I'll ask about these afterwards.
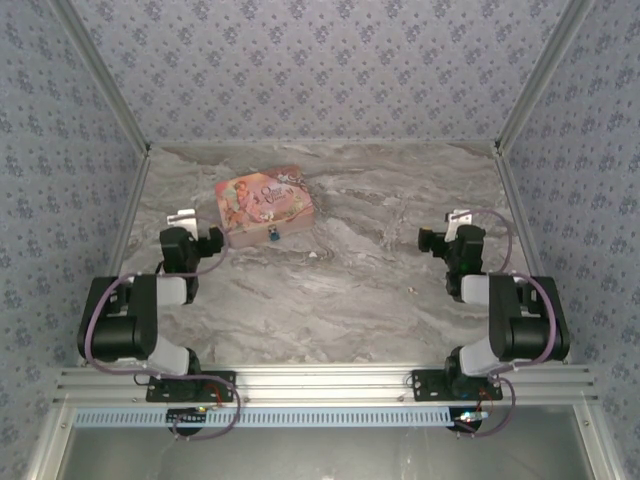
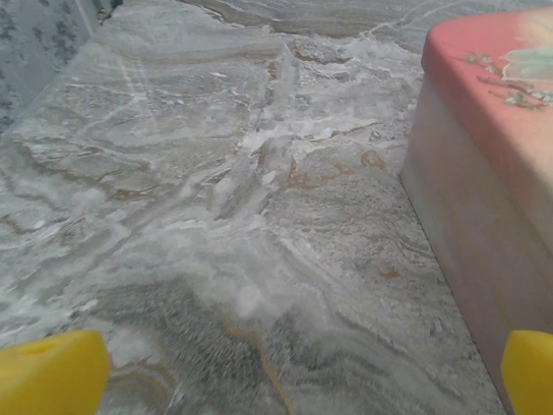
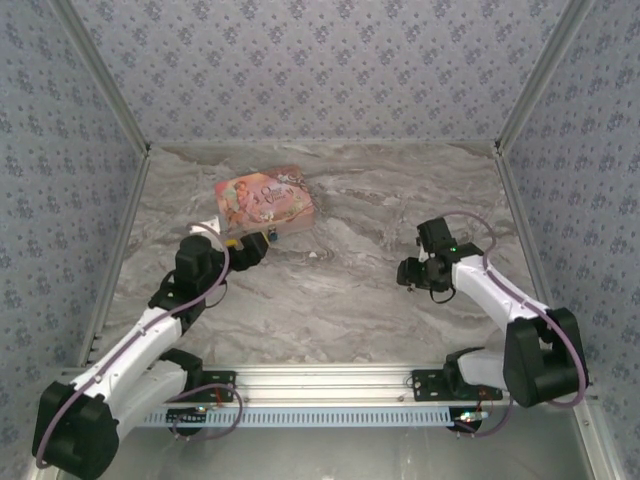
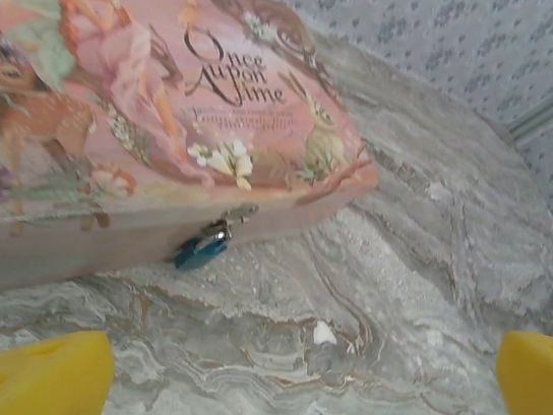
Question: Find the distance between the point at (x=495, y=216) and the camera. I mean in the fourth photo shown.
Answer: about 579 millimeters

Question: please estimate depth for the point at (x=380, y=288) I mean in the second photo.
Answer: about 178 millimeters

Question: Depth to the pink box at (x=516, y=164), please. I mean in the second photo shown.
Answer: about 112 millimeters

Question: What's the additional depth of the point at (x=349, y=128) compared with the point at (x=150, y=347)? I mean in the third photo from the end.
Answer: about 78 millimeters

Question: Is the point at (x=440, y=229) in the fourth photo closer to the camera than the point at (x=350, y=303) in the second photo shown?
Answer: no

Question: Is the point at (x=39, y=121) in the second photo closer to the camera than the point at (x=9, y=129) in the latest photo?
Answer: no

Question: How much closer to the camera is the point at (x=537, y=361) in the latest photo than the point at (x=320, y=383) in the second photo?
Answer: 78 millimeters

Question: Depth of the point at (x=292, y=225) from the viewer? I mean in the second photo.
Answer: about 202 millimeters

